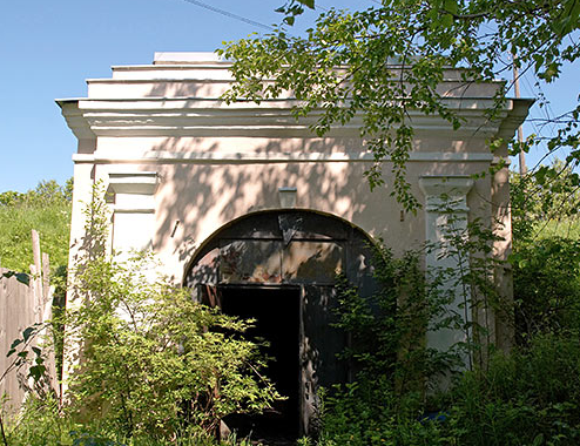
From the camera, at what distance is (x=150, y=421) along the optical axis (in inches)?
250

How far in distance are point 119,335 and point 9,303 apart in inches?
47.0

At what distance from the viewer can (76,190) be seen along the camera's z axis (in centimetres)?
783

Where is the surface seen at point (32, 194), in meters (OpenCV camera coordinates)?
(-11.79, -1.31, 28.60)

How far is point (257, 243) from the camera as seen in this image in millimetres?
7654

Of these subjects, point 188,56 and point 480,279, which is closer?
point 480,279

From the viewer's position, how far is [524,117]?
7965 millimetres

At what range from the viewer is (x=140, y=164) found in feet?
25.4

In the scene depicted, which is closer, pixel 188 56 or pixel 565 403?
pixel 565 403

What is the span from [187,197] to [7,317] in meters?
2.44

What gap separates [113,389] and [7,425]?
103cm

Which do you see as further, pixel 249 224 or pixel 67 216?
pixel 67 216

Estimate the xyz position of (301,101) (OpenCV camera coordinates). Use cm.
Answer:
(14, -149, 769)

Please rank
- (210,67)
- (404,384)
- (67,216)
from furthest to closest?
(67,216), (210,67), (404,384)

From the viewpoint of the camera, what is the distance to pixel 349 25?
6503 mm

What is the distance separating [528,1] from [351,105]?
6.50 feet

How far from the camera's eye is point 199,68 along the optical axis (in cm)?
825

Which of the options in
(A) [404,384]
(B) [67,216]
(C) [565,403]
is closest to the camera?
(C) [565,403]

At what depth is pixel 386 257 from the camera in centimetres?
735

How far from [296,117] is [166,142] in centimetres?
182

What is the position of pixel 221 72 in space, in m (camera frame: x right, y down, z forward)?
(-0.89, -1.96, 8.14)

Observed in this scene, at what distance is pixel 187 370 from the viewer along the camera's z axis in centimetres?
650

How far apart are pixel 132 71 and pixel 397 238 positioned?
13.2ft
